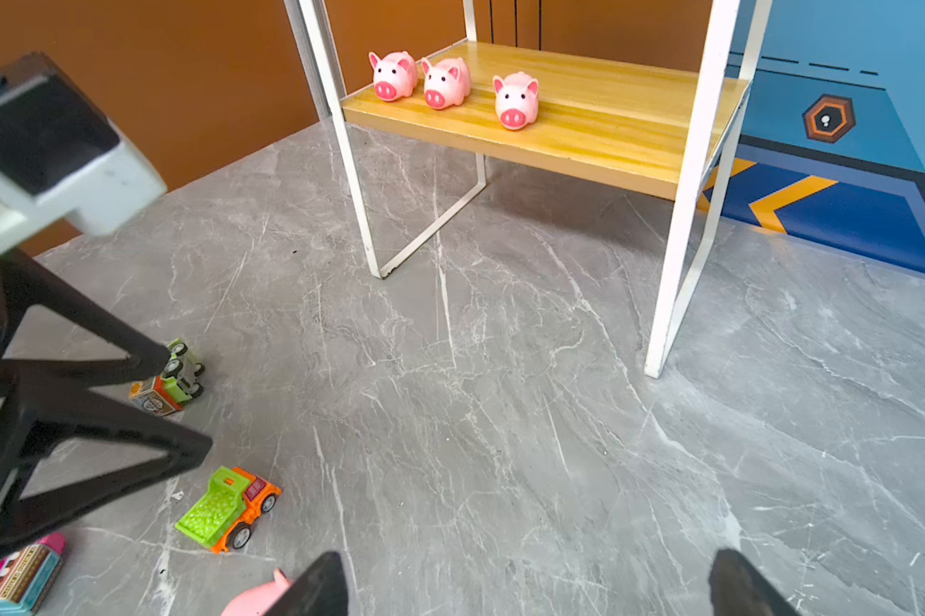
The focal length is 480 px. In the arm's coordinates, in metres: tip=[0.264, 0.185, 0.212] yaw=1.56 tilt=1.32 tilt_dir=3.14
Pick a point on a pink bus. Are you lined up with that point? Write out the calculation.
Pink bus: pixel (13, 578)
Going straight down, the gripper lands: below the image
Offset right in the image: about -0.289 m
Offset up in the image: about 0.070 m
Image right, in the arm's axes = (cos(yaw), sin(yaw)) = (cos(1.56), sin(1.56)) = (0.011, 1.000)
Image up, in the arm's axes = (-sin(yaw), cos(yaw)) = (-1.000, 0.011)
Move = offset right * image right + offset up * image up = -0.289 * (0.011, 1.000) + 0.070 * (-1.000, 0.011) = (-0.073, -0.288) m
Target = tip + move = (0.264, 0.185) + (-0.073, -0.288) = (0.191, -0.103) m
Distance to move = sqrt((-0.073)^2 + (-0.288)^2) = 0.297 m
Lined up (within 0.02 m)? 0.297 >= 0.02, so no
